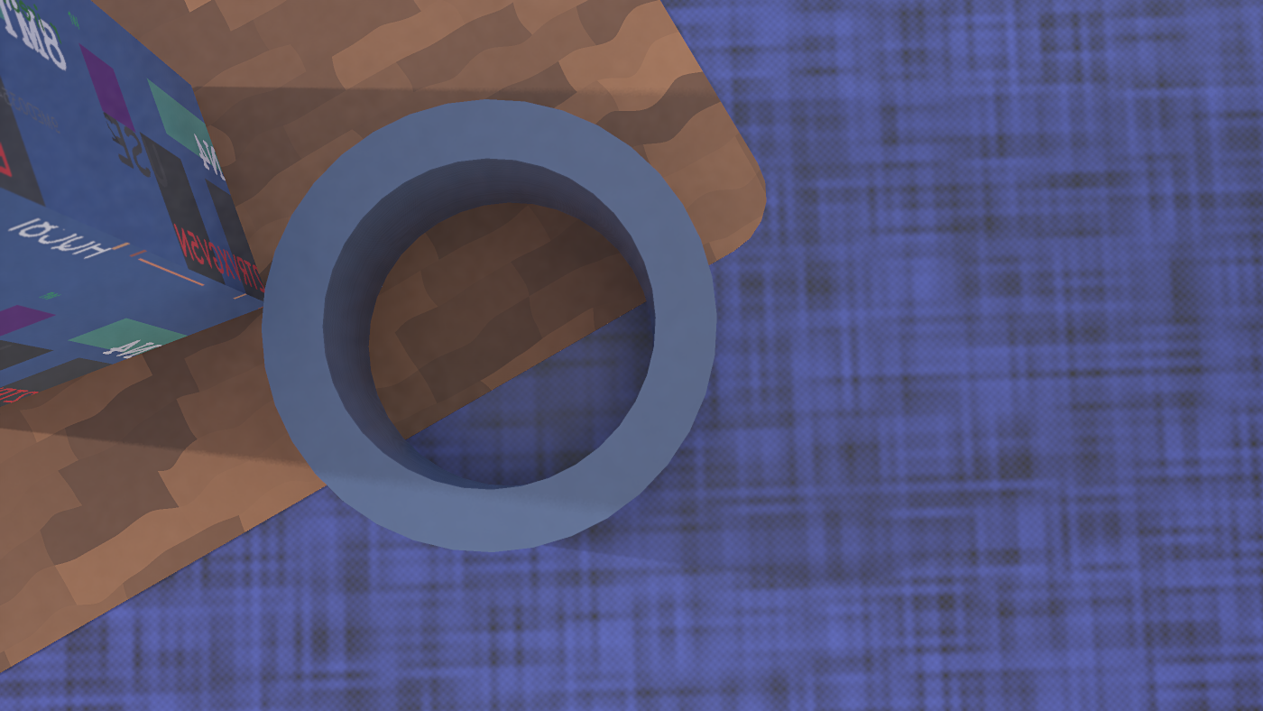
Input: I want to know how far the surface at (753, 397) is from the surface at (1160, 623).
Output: I get 12.1 centimetres.
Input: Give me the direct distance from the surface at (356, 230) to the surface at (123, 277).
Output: That's roughly 5.2 centimetres.
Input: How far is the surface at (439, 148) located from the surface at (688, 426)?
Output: Close to 8.6 centimetres.
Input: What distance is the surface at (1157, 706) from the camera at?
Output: Somewhere near 31.9 centimetres.
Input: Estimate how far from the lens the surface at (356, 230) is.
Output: It's 28.4 centimetres away.
